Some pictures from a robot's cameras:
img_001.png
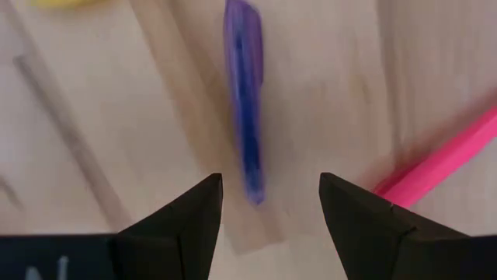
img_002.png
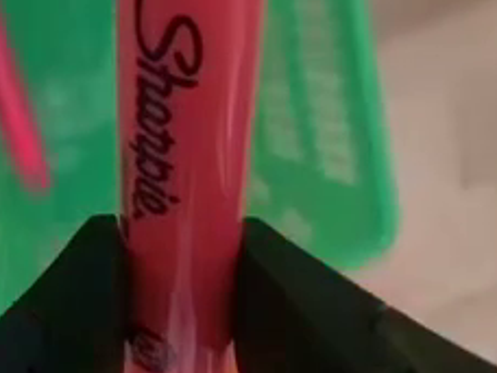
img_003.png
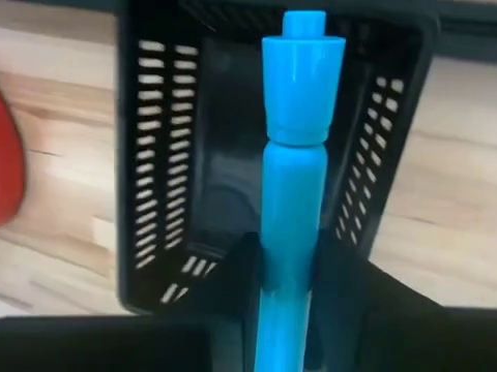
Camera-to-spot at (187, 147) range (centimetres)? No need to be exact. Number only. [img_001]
13
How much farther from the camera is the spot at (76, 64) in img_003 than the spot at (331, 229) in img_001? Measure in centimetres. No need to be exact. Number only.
11
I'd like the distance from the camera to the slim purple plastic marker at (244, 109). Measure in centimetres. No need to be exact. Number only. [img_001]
11
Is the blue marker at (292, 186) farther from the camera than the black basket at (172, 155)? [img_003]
nope
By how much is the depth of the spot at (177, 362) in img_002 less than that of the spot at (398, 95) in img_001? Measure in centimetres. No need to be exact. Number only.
3
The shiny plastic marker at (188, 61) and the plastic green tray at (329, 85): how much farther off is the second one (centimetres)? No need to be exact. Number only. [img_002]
12
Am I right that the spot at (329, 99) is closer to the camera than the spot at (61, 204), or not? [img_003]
yep
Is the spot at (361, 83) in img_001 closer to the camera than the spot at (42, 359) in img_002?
nope
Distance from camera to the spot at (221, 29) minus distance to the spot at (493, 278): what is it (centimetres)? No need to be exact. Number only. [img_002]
-23
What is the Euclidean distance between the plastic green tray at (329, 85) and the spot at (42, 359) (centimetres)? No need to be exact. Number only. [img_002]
15
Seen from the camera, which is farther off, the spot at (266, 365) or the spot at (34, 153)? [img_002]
spot at (34, 153)
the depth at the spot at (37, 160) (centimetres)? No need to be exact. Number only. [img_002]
21
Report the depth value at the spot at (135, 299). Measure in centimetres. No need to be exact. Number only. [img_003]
18
